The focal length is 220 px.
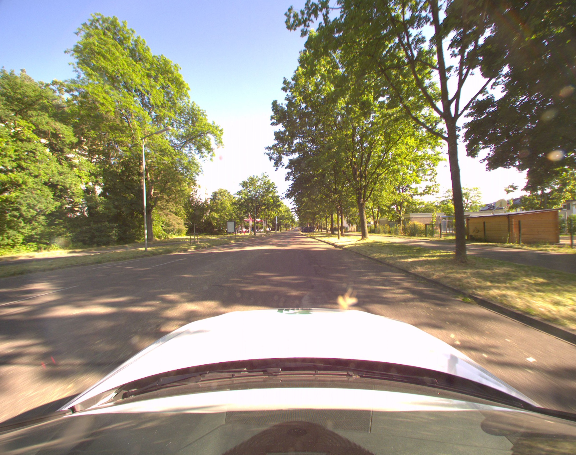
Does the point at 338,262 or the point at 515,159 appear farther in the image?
the point at 515,159

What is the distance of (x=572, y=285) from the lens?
4629mm

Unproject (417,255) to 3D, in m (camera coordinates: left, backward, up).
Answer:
(-5.58, -9.63, -1.29)

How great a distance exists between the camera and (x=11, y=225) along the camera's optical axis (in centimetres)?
1426

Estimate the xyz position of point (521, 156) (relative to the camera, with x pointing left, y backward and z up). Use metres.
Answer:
(-12.69, -11.94, 3.80)

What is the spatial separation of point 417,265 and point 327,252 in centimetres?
624

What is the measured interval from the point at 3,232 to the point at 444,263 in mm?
24863

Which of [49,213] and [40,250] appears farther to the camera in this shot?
[49,213]

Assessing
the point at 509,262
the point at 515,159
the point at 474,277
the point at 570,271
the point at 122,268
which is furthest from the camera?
the point at 515,159

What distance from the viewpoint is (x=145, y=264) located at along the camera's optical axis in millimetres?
10478

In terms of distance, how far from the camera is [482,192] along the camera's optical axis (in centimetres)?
6252

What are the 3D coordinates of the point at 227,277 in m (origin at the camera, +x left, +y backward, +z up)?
(1.99, -6.70, -1.57)

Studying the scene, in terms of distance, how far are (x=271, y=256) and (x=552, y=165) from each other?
15663 mm

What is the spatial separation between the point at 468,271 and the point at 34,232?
26135mm

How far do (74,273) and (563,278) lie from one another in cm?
1605

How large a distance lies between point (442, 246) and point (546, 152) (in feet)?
22.1

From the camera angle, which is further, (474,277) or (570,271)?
(570,271)

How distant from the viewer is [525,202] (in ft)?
110

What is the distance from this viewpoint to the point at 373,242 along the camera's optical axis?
17.1 m

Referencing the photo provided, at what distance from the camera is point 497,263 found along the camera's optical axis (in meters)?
7.29

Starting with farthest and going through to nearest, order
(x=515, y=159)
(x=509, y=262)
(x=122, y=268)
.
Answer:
(x=515, y=159) > (x=122, y=268) > (x=509, y=262)

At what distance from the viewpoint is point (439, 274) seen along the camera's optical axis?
6.20 metres

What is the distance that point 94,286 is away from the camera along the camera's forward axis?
625 centimetres
